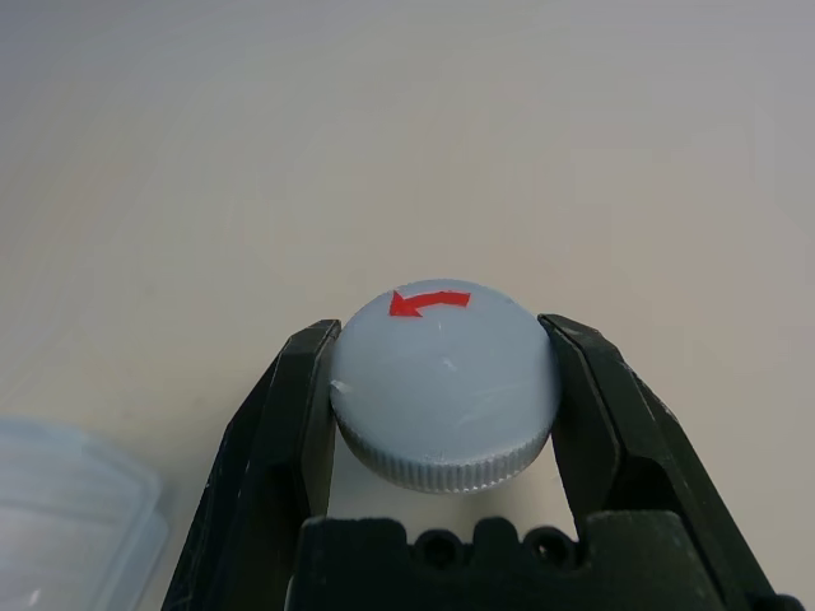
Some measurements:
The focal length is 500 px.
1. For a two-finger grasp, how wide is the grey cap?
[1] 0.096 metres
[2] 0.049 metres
[2]
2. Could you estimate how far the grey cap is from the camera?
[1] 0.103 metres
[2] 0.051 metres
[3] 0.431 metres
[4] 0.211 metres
[1]
